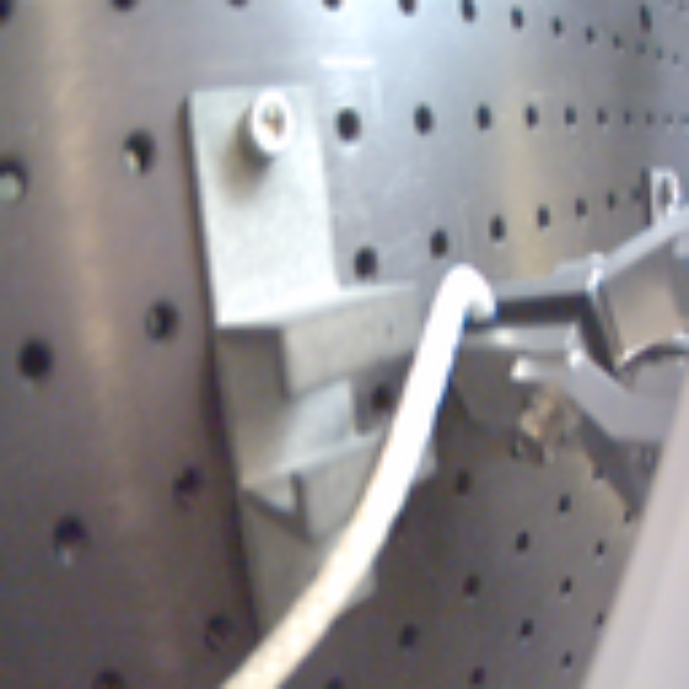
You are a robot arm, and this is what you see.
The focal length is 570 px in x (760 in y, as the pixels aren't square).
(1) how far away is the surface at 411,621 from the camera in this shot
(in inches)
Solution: Its depth is about 5.5 in.
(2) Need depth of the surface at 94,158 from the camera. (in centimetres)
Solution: 9.1 cm from the camera.
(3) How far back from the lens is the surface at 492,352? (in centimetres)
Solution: About 11.6 cm from the camera.
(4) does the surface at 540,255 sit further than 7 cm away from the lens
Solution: yes
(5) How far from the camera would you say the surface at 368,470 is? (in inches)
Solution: About 3.7 in from the camera.
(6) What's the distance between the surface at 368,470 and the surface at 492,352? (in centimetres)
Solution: Somewhere around 3.8 cm.
